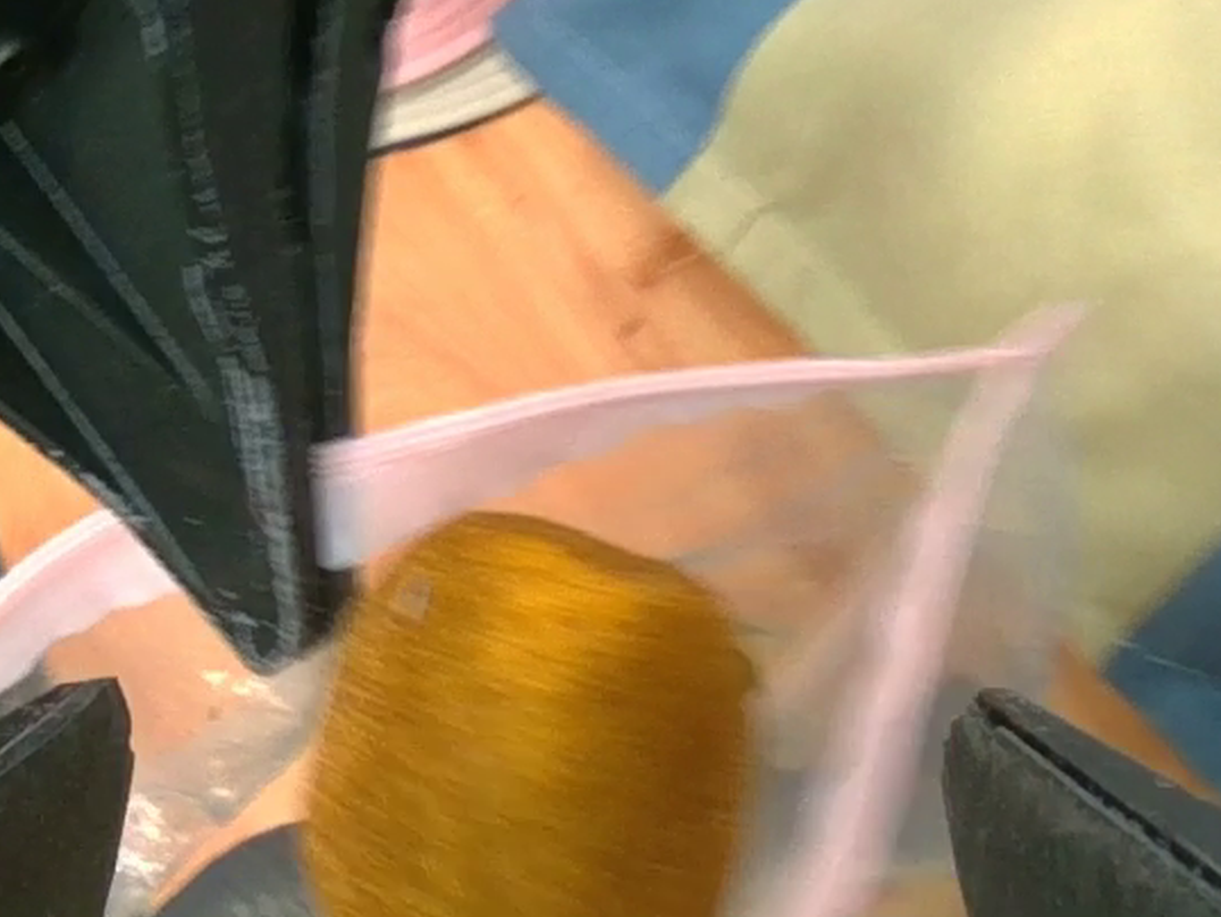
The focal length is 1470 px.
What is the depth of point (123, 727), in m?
0.152
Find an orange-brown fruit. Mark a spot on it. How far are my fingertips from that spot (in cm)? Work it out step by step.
Where the fingertips would meet: at (526, 716), depth ≈ 14.9 cm
Orange-brown fruit: at (536, 736), depth ≈ 17.3 cm
Forward = object depth - fingertip depth = 17.3 - 14.9 = 2.4 cm
Right of the fingertips ≈ 0.1 cm
Down from the fingertips ≈ 0.5 cm
Total distance = √(forward² + right² + down²) = √(2.4² + 0.1² + 0.5²) = 2.5 cm
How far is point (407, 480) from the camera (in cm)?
18.2
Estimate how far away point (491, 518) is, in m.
0.185
